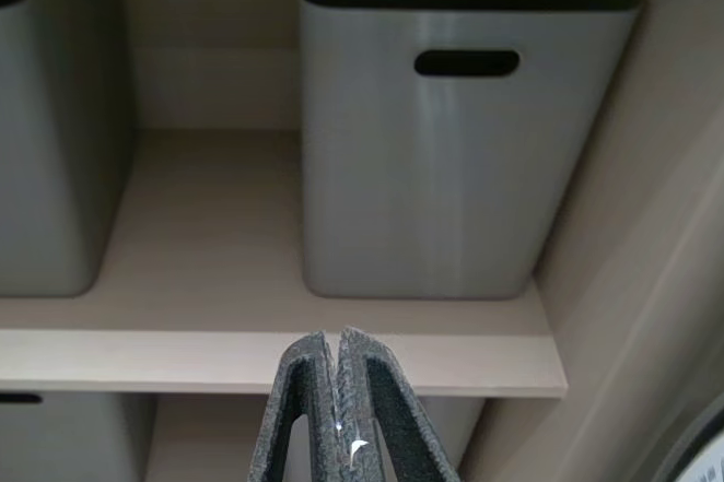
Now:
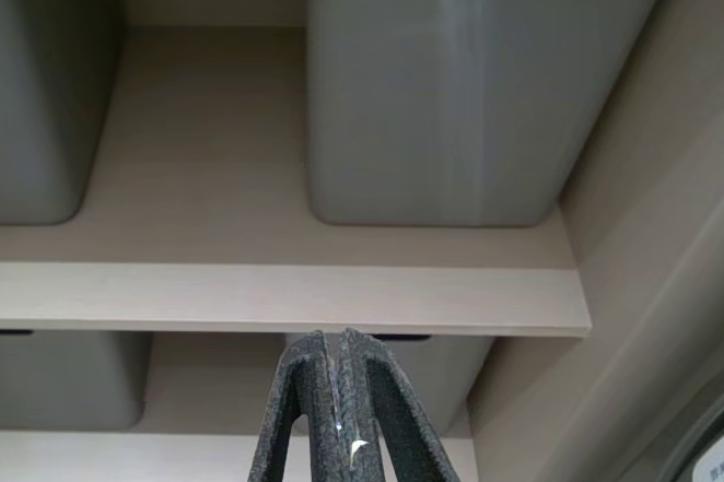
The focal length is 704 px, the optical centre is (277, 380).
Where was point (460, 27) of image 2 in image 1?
[435, 120]
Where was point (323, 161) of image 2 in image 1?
[316, 238]
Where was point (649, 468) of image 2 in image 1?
out of view
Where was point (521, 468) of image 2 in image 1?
out of view
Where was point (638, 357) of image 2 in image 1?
[610, 411]
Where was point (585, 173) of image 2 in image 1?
[554, 249]
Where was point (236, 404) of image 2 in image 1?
[235, 478]
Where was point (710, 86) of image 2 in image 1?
[652, 165]
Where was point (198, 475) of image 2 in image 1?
out of view
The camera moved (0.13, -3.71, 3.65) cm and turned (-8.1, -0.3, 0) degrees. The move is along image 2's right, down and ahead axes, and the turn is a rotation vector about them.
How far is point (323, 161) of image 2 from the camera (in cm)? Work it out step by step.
Match in image 1: (316, 238)
Lens distortion: small
Corrected for the turn = (316, 238) rotated by (8.1, 0.3, 0) degrees = (321, 131)
Parallax in y = 131 - 161 = -30 px
Pixels from centre = 131 - 380 = -249 px
Depth = (focal length × move down - pixels from centre × move ahead) / parallax = (704 × (-3.71) - (-249) × 3.65) / (-30) = (-2611.84 - (-908.85)) / (-30) = -1702.99 / (-30) = 56.8 cm
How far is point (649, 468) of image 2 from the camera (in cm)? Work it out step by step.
Match in image 1: out of view, so can't triangulate
Depth by eye ≈ 47.8 cm
